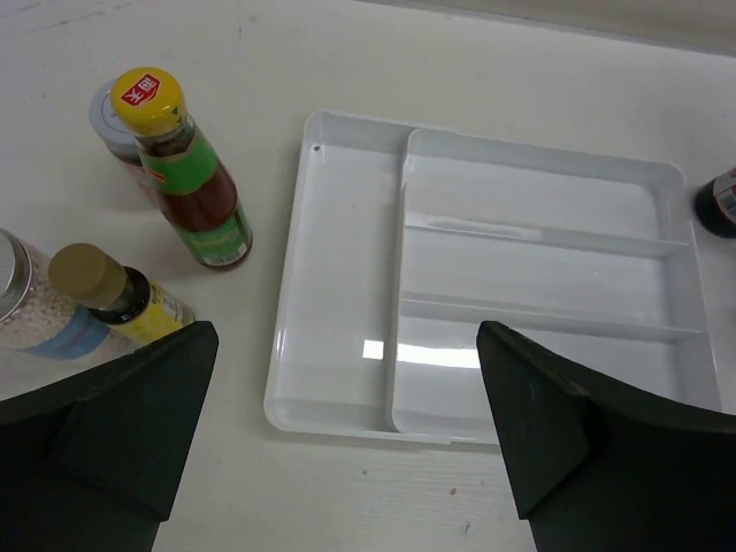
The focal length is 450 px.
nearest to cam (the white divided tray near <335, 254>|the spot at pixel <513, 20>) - the white divided tray near <335, 254>
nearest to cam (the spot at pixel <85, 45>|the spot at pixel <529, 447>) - the spot at pixel <529, 447>
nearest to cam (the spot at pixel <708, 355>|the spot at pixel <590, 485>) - the spot at pixel <590, 485>
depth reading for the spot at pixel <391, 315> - 382 millimeters
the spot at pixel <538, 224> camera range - 421 millimeters
